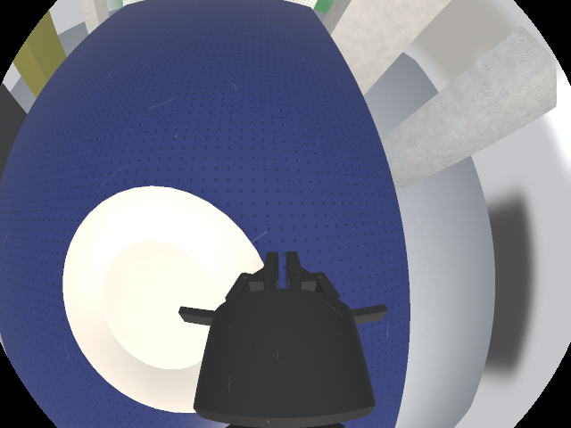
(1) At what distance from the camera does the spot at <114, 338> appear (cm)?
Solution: The z-distance from the camera to the spot at <114, 338> is 10.4 centimeters.
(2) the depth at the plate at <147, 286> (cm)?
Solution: From the viewpoint of this photo, the plate at <147, 286> is 13.0 centimeters away.
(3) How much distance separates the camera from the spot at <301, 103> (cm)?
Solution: The z-distance from the camera to the spot at <301, 103> is 23.3 centimeters.
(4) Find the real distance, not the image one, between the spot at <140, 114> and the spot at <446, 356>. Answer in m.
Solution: The estimated distance from the spot at <446, 356> to the spot at <140, 114> is 2.845 meters.
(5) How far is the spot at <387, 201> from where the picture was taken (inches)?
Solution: The spot at <387, 201> lies at roughly 9.2 inches from the camera.
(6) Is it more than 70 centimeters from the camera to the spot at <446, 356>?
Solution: yes
